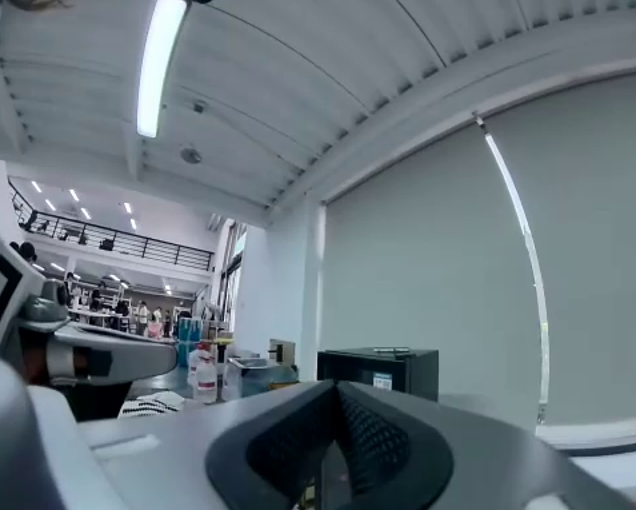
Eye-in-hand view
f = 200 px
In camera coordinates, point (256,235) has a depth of 346 cm.
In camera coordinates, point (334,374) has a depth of 67 cm.
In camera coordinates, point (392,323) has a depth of 128 cm.
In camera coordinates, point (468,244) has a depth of 101 cm.
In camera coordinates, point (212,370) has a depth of 198 cm.
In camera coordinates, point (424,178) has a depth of 138 cm.
